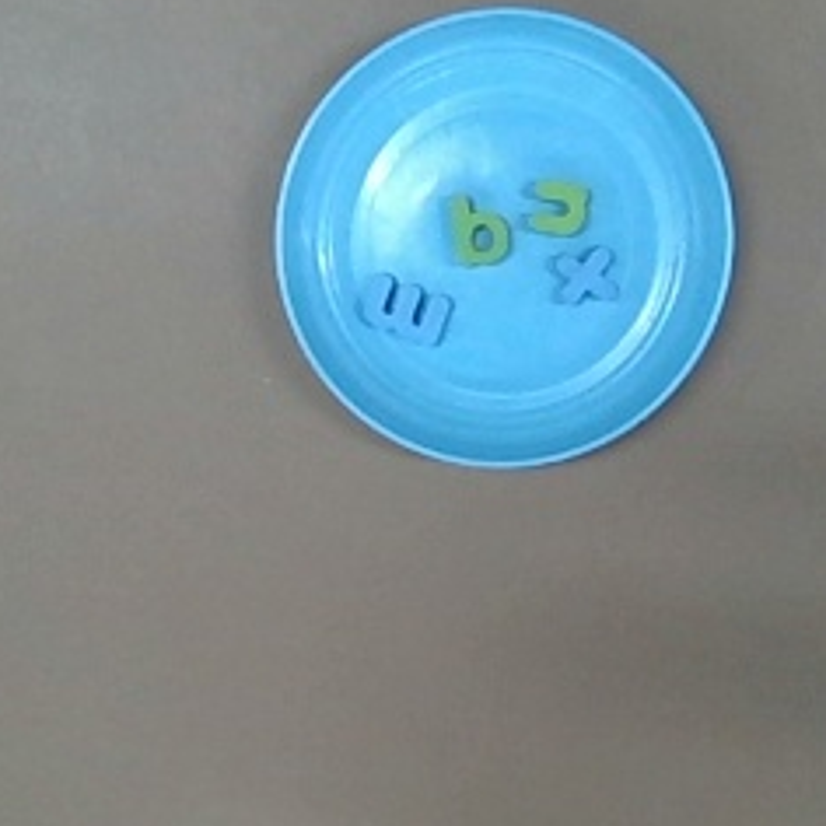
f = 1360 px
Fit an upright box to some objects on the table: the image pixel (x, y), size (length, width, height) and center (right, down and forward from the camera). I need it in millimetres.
1. blue plastic plate: [505, 236], [195, 194, 17], [40, -77, 609] mm

